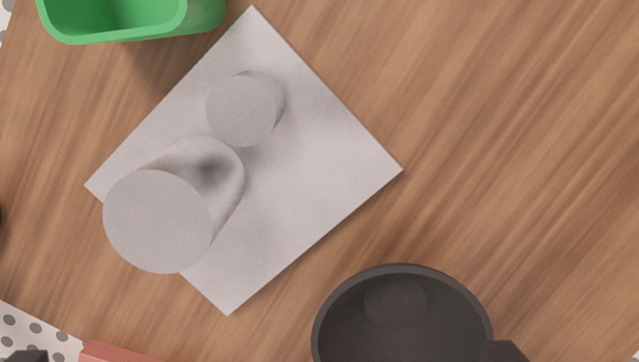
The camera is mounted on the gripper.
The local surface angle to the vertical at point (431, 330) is 37 deg.
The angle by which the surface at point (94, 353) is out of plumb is 2 deg.
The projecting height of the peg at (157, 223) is 6cm.
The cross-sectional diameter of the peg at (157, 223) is 5cm.
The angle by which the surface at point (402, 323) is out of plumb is 90 deg.
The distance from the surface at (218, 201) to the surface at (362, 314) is 13cm.
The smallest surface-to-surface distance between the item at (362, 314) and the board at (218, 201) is 3cm.
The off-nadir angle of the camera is 18 deg.
